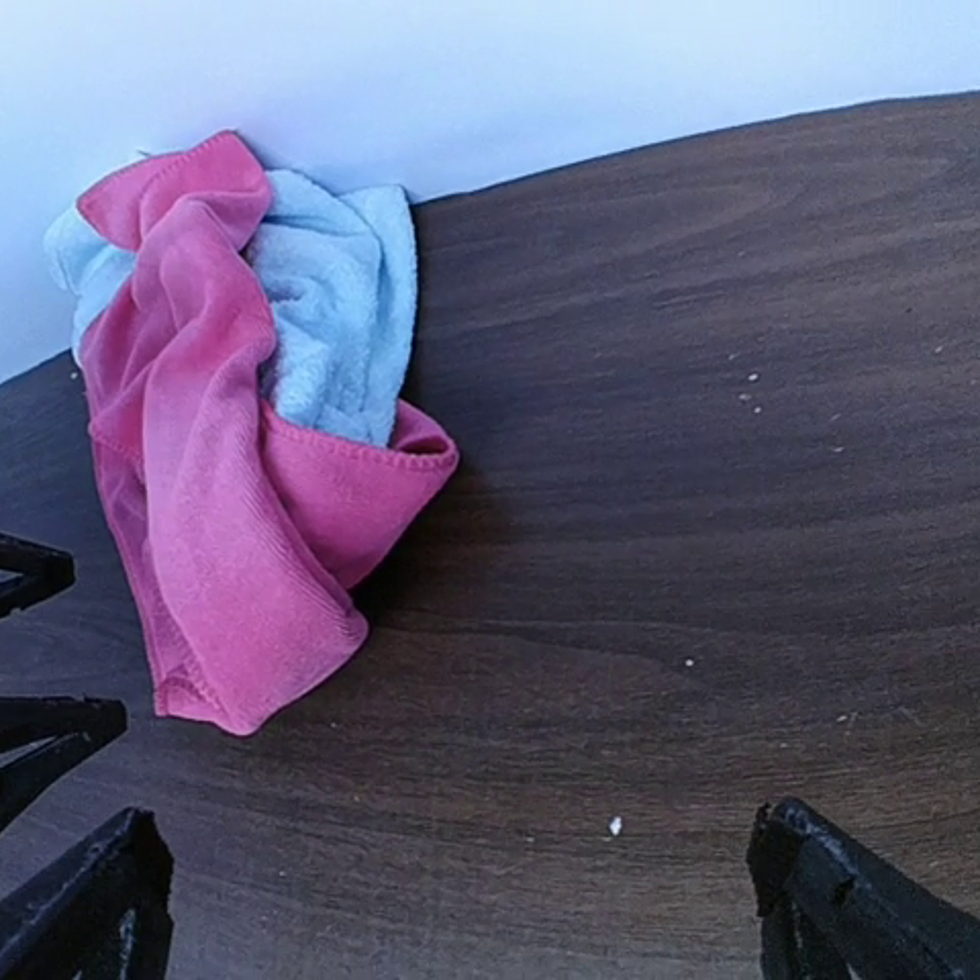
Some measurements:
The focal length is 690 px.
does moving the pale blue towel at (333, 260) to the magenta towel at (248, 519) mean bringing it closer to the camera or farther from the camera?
closer

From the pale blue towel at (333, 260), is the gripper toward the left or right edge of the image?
right

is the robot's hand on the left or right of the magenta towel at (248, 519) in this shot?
right

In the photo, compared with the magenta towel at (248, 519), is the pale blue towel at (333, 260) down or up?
up

